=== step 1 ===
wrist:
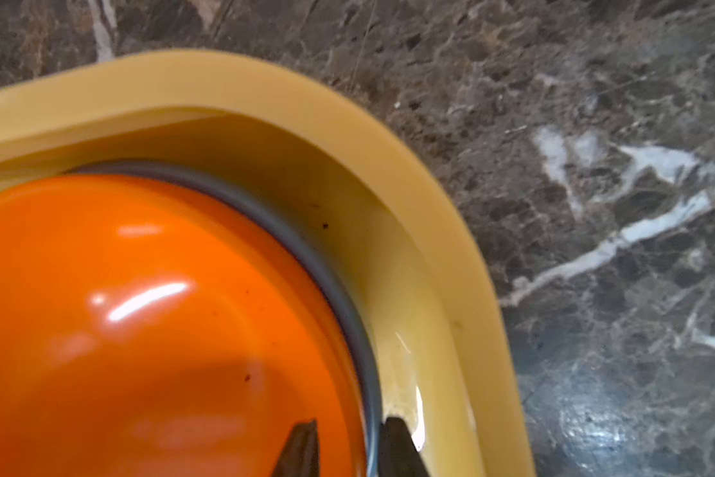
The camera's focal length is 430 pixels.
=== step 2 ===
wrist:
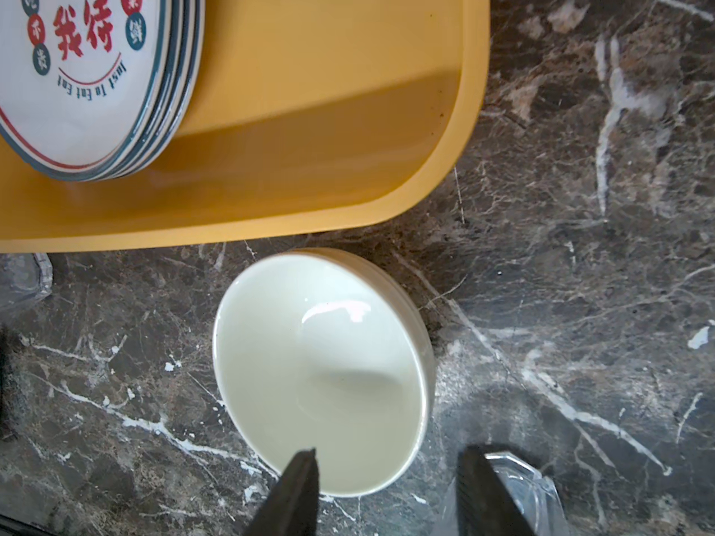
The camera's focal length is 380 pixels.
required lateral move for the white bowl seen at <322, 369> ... left
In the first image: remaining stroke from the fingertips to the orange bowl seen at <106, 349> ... 0.03 meters
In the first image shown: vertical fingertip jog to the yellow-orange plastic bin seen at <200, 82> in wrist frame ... 0.07 meters up
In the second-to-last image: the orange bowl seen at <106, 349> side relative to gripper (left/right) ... left
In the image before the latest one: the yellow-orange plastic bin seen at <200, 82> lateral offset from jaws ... 0.02 meters to the left
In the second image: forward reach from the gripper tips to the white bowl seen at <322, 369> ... 0.12 meters
